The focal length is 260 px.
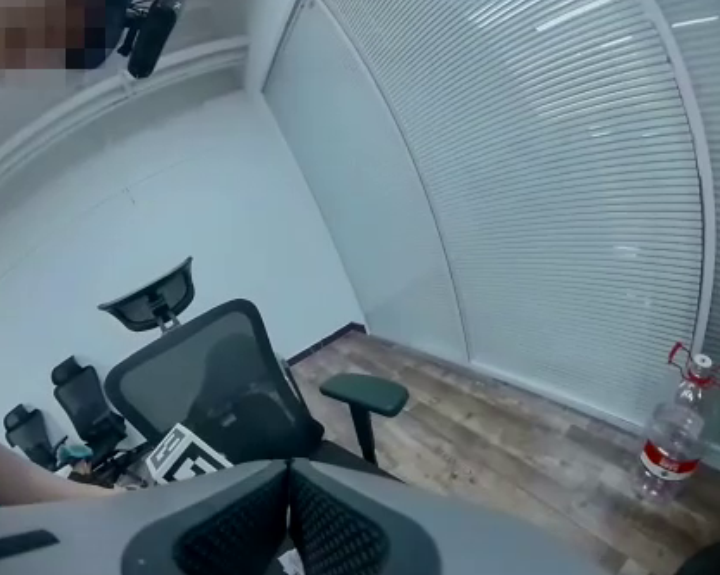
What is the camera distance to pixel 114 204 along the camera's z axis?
1.600 meters

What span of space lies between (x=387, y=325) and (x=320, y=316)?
2.187 feet

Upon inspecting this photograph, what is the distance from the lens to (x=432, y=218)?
54.45 inches

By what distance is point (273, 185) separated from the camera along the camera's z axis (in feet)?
7.298

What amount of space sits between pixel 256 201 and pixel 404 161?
4.546ft

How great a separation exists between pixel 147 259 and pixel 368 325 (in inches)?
82.11

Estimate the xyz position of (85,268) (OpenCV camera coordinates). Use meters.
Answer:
(-2.239, -0.281, 1.468)

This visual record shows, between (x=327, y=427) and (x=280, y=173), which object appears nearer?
(x=327, y=427)

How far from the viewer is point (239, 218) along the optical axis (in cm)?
209.9

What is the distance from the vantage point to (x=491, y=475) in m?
0.883

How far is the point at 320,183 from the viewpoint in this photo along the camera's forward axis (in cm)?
210.5

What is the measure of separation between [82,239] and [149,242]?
0.633 metres

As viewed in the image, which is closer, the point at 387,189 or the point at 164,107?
the point at 387,189

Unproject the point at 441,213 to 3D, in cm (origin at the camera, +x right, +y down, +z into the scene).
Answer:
(40.4, -36.8, 132.5)

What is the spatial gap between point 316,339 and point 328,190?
135.5 cm

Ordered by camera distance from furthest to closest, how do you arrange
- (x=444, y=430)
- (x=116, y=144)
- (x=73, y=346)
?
(x=116, y=144), (x=73, y=346), (x=444, y=430)

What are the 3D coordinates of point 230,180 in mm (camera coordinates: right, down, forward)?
(-1066, -970, 2057)

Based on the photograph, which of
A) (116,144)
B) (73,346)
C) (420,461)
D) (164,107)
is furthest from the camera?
(164,107)

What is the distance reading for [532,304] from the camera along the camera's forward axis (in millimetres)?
1113

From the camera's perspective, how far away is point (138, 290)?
619mm

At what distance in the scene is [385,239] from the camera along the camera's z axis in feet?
5.762

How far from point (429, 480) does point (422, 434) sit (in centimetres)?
27.7

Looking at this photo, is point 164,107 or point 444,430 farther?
point 164,107
